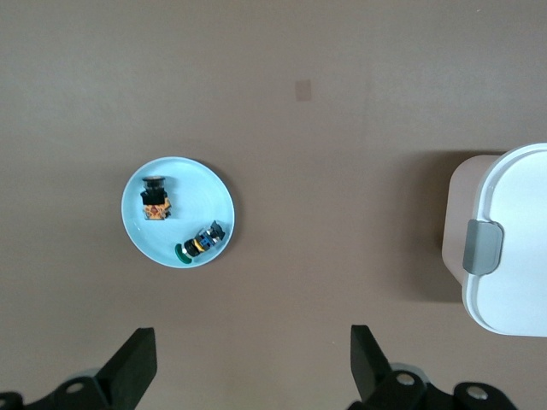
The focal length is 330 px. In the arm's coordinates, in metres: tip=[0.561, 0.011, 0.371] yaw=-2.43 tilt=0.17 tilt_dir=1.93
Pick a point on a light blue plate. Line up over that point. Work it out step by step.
Light blue plate: at (200, 198)
Where the gripper would land: (283, 189)
Gap right in the picture ≈ -0.136 m
Gap up in the picture ≈ -0.015 m
Picture right, in the arm's axes = (cos(yaw), sin(yaw)) = (cos(-2.43), sin(-2.43)) = (-0.757, -0.653)
Picture up, in the arm's axes = (-sin(yaw), cos(yaw)) = (0.653, -0.757)
Move = gap right × picture right + gap up × picture up = -0.136 × (-0.757, -0.653) + (-0.015) × (0.653, -0.757) = (0.093, 0.100) m
New position = tip + move = (0.561, 0.011) + (0.093, 0.100) = (0.654, 0.111) m
Length of the move = √(0.093² + 0.100²) = 0.137 m
Lined up to begin with (within 0.02 m)? 0.137 ≥ 0.02, so no
